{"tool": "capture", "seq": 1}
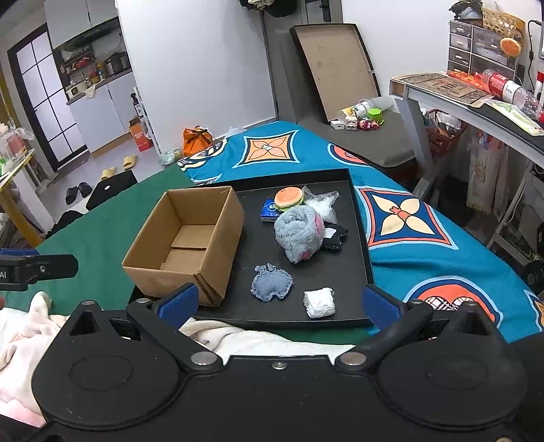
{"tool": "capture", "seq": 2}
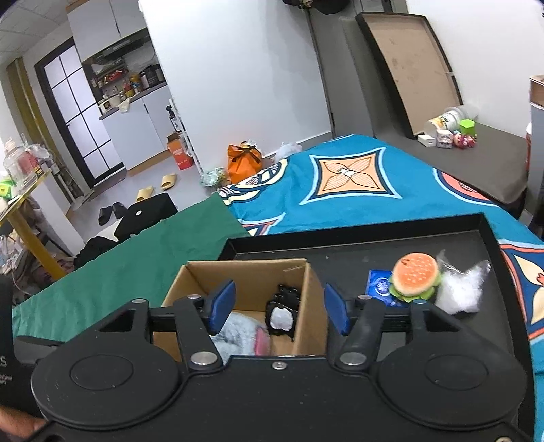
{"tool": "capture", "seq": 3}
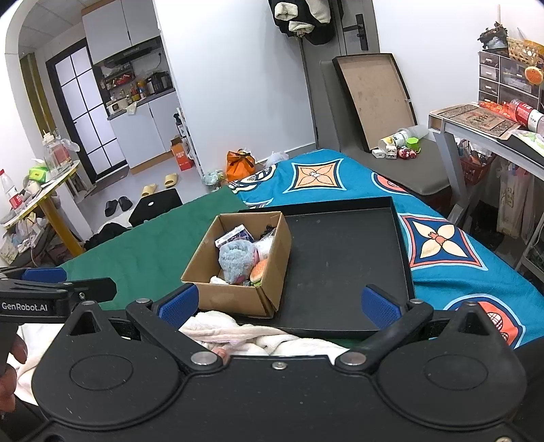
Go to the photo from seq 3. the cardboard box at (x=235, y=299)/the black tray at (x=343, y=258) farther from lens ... black tray
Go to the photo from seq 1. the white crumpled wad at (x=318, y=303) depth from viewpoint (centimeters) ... 34.4
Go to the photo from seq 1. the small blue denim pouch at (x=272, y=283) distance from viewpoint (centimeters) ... 39.1
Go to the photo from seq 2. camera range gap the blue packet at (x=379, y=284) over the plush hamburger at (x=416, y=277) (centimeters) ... 4.2
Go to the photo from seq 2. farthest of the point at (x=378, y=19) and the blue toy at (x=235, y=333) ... point at (x=378, y=19)
